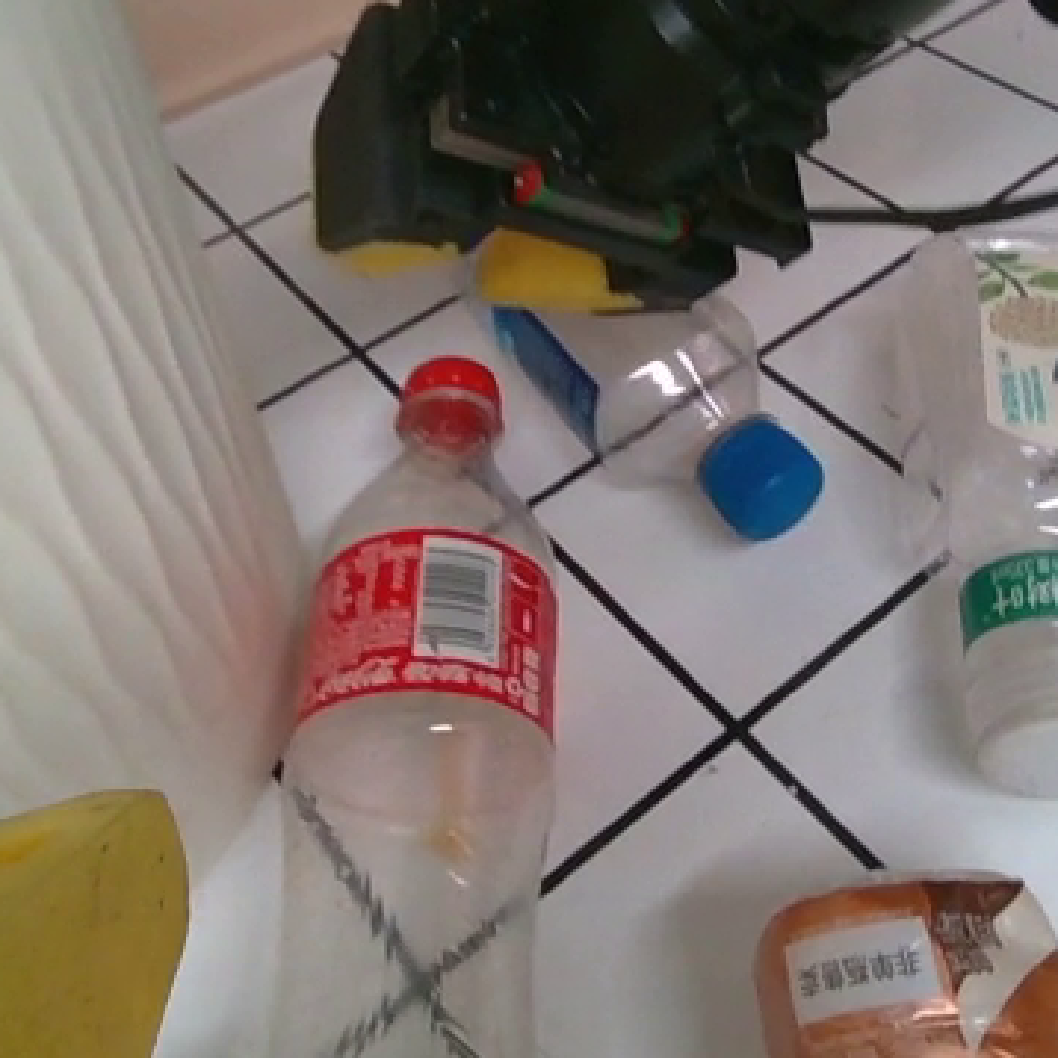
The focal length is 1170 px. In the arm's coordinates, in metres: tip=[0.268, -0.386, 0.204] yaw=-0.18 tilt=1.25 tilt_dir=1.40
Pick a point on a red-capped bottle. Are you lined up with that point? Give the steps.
Red-capped bottle: at (427, 684)
Where the gripper would land if lowered straight down: below the image
Gap right in the image ≈ -0.052 m
Gap up in the image ≈ 0.099 m
Image right, in the arm's axes = (cos(yaw), sin(yaw)) = (cos(-0.18), sin(-0.18)) = (0.984, -0.179)
Image up, in the arm's axes = (-sin(yaw), cos(yaw)) = (0.179, 0.984)
Move = gap right × image right + gap up × image up = -0.052 × (0.984, -0.179) + 0.099 × (0.179, 0.984) = (-0.033, 0.107) m
New position = tip + move = (0.268, -0.386) + (-0.033, 0.107) = (0.235, -0.279) m
Distance to move = √((-0.033)² + 0.107²) = 0.112 m
Lined up (within 0.02 m)? 0.112 ≥ 0.02, so no
